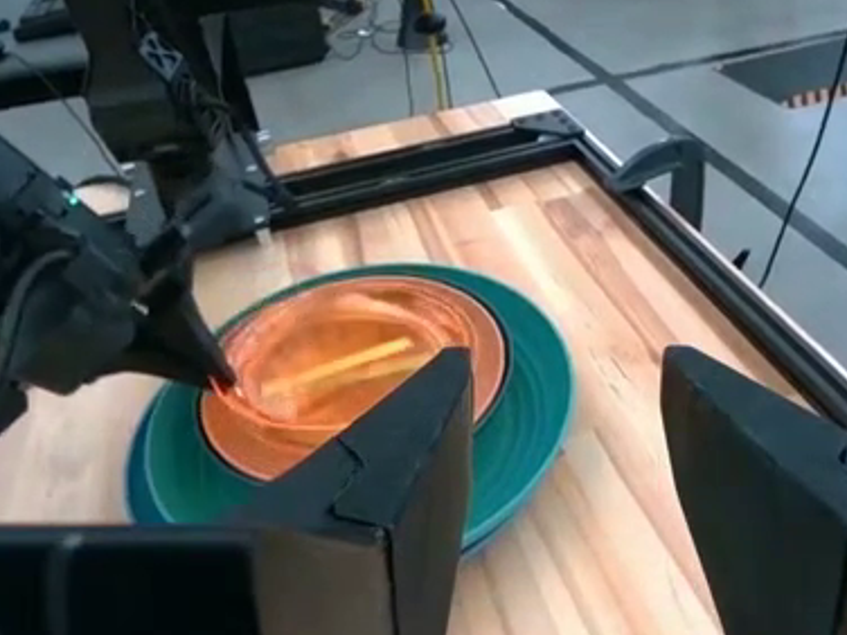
**Question:** Measured only along the gripper's pointing direction, how far away from the fingertips is the orange plate at pixel (325, 347), in cm? Digits only.
**Answer:** 33.6

**Question:** How far must the arm move sideways so the gripper is aligned with the orange plate at pixel (325, 347), in cm? Digits only. Count left as positive.
**Answer:** 13.4

